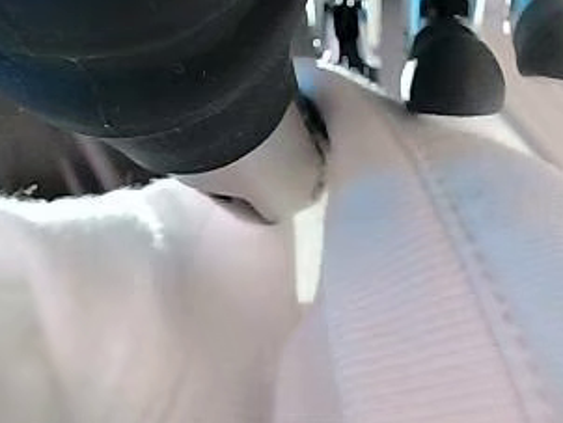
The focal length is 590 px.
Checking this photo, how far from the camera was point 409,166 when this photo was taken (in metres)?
0.088

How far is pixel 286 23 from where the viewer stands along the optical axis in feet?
0.237

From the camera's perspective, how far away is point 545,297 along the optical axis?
81mm

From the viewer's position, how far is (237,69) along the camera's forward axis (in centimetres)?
6.9

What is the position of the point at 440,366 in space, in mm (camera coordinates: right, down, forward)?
(21, 20, 76)

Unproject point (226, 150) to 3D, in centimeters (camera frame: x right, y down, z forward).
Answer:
(-0.7, -0.9, 8.2)

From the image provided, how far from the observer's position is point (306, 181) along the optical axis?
0.311ft

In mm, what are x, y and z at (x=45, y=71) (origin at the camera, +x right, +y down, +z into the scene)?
(-26, -16, 69)

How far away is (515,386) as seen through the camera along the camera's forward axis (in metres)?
0.074

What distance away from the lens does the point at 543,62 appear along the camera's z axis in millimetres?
123

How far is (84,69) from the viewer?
0.222 feet

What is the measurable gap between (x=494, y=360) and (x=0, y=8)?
0.229 ft

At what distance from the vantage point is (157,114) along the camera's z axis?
7.1 cm
